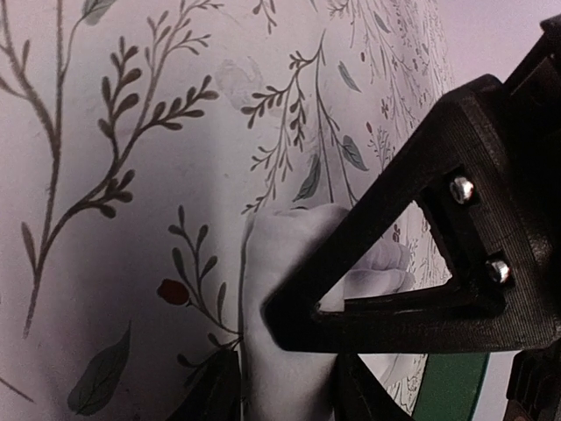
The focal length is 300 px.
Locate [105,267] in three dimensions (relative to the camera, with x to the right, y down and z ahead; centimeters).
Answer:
(-4.5, 1.5, 6.6)

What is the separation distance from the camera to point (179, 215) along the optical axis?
0.083 meters

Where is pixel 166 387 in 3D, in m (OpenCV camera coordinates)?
(-0.036, 0.055, 0.076)

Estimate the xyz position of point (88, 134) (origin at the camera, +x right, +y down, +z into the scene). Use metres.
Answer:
(-0.048, -0.018, 0.062)

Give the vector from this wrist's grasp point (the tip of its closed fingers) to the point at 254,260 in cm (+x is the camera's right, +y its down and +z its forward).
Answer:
(-1.0, -3.5, 0.4)

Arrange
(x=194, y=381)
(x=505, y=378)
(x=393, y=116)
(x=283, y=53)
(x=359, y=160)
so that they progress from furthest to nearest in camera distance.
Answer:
(x=505, y=378), (x=393, y=116), (x=359, y=160), (x=283, y=53), (x=194, y=381)

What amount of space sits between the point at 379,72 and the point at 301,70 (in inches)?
3.99

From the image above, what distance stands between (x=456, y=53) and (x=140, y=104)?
0.658 meters

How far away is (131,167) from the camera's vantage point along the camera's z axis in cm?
7.1

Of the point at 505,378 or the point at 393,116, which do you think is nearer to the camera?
the point at 393,116

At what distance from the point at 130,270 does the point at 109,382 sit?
1.31 inches

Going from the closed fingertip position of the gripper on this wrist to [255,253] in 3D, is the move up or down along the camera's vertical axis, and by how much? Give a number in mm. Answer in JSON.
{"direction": "up", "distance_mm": 38}

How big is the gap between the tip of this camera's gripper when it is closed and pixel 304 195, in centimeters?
6.7

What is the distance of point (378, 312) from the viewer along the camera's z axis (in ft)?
0.250

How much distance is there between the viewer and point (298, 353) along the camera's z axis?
88 millimetres

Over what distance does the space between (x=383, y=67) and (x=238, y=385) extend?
222 millimetres

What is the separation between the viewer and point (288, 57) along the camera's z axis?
0.389 feet

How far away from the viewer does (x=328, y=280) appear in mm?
79

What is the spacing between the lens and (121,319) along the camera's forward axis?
68mm

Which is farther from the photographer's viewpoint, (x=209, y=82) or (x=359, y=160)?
(x=359, y=160)

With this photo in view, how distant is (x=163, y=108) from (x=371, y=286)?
12.3 cm

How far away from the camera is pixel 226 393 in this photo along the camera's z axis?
0.068 metres

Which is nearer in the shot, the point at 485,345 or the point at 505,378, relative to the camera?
the point at 485,345

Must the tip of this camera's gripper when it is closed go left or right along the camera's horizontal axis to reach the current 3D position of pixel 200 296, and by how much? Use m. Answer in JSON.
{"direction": "left", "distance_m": 0.027}

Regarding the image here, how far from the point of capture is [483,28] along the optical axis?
447mm

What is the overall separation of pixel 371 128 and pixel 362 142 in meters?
0.019

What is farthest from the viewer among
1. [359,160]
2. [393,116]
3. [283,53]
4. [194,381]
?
[393,116]
